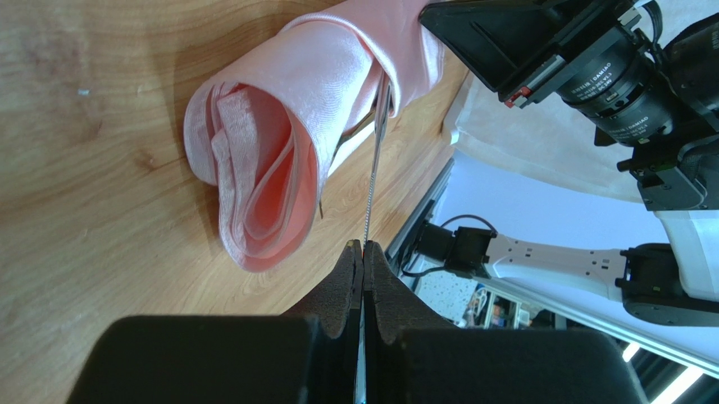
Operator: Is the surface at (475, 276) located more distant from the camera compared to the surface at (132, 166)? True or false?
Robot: true
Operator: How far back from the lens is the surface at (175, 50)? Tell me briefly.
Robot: 10.5 cm, roughly.
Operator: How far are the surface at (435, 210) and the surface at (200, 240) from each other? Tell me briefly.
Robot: Just about 76.9 cm.
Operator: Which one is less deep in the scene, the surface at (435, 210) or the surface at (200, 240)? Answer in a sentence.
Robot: The surface at (200, 240) is nearer the lens.
